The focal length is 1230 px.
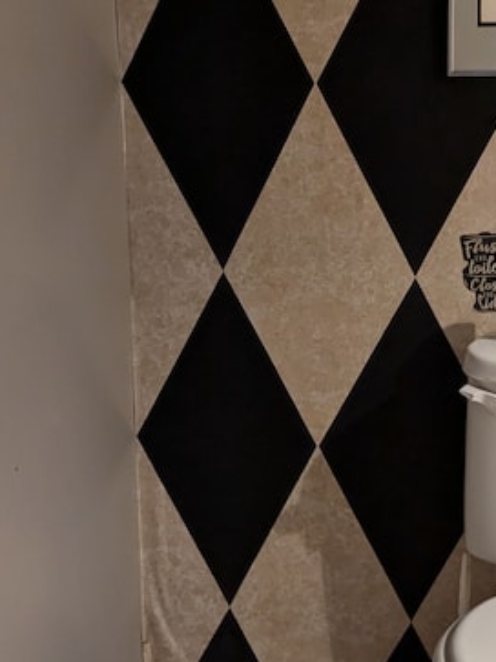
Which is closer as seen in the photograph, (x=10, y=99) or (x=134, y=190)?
(x=10, y=99)

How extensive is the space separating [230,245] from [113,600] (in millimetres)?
730

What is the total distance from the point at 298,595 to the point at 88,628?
1.41 feet

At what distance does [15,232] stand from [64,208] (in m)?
0.19

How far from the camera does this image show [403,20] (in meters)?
2.19

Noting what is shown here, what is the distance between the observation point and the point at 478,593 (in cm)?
235

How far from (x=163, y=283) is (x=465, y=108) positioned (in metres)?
0.67

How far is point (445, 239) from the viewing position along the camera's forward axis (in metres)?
2.24

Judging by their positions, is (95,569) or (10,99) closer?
(10,99)

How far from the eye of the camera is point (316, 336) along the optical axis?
2351 mm

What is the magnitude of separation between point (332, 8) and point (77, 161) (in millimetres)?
533

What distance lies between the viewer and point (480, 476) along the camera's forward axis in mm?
2119

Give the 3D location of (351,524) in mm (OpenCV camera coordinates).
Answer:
(204, 382, 2416)

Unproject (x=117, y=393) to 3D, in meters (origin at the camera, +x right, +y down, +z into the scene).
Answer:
(-0.25, 0.12, 2.40)

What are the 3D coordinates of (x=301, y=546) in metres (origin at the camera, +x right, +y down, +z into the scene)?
(0.11, 0.43, 2.45)

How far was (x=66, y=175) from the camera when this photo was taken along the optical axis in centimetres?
214

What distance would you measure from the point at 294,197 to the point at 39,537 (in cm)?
77

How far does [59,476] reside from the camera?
7.06 ft

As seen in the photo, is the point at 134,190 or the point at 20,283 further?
the point at 134,190

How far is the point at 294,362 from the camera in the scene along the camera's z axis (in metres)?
2.37

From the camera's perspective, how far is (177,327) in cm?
242
